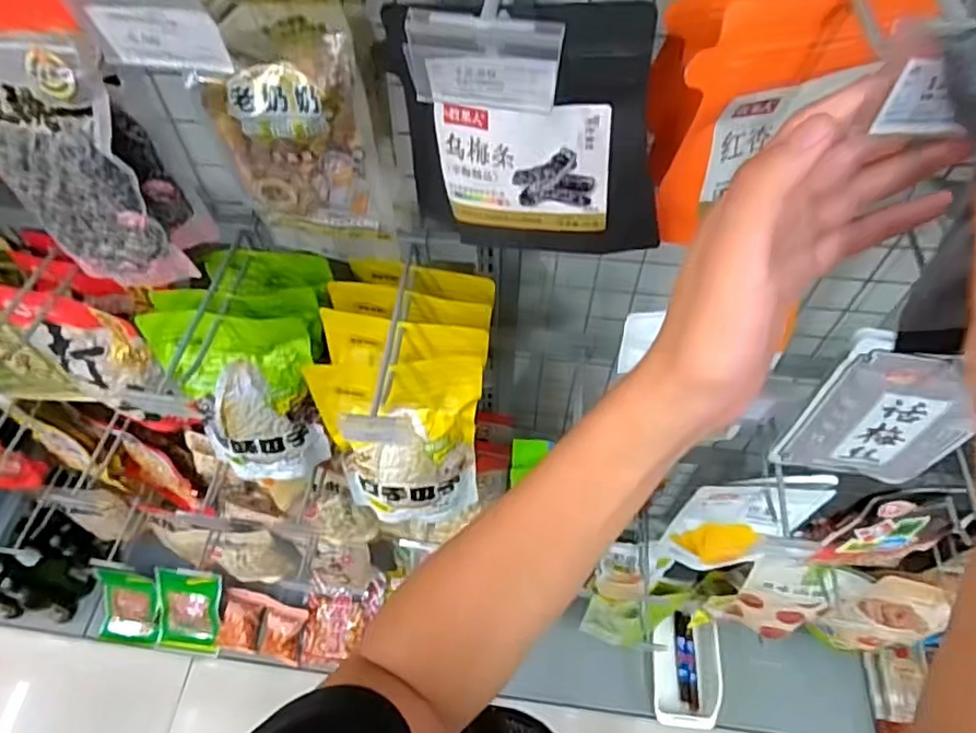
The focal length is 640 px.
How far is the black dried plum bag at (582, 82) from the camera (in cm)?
37.2
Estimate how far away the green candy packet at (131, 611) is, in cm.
147.5
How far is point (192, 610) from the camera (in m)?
1.42
